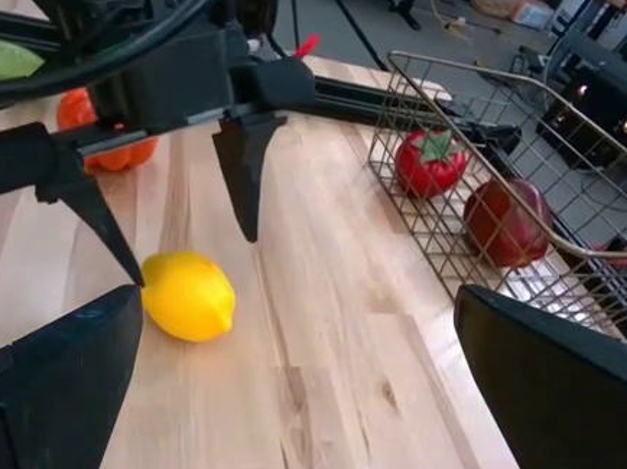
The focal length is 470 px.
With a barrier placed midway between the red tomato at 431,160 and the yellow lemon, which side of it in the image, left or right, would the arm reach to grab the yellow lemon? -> left
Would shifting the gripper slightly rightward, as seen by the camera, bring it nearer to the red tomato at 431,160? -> yes
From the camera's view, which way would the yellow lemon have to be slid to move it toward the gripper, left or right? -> right
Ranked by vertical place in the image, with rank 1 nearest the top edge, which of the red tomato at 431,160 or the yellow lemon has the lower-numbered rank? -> the red tomato
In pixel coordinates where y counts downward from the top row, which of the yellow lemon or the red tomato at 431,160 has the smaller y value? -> the red tomato
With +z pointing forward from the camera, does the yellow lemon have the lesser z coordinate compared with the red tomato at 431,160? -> yes
